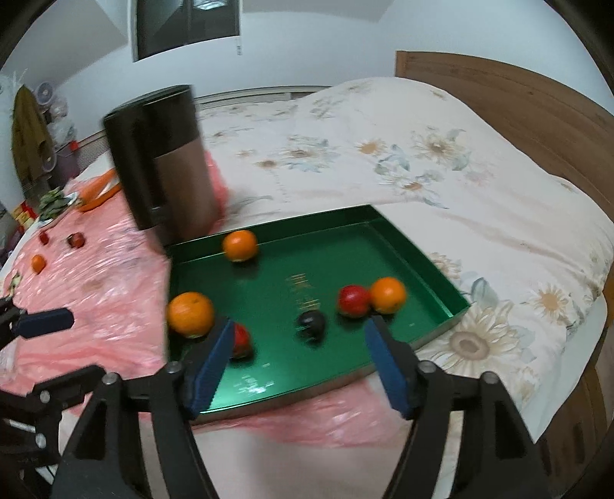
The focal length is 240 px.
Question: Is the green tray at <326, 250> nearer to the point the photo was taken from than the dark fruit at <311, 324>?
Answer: No.

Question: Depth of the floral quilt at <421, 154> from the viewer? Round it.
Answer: ~20 in.

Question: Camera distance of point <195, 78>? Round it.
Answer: ~54 in.

